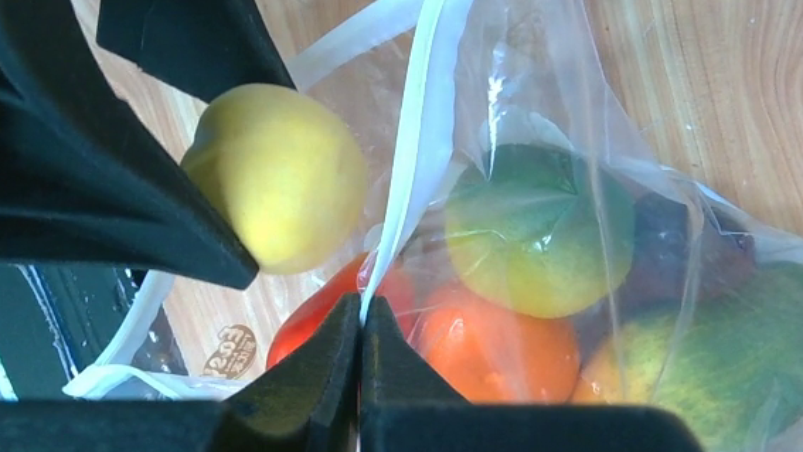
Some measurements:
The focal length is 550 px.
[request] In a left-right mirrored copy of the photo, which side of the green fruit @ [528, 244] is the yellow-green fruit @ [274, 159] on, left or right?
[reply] right
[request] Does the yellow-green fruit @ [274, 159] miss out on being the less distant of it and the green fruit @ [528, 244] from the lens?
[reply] no
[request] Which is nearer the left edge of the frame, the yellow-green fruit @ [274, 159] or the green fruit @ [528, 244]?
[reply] the yellow-green fruit
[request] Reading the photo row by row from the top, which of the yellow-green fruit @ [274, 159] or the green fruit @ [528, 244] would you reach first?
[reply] the yellow-green fruit
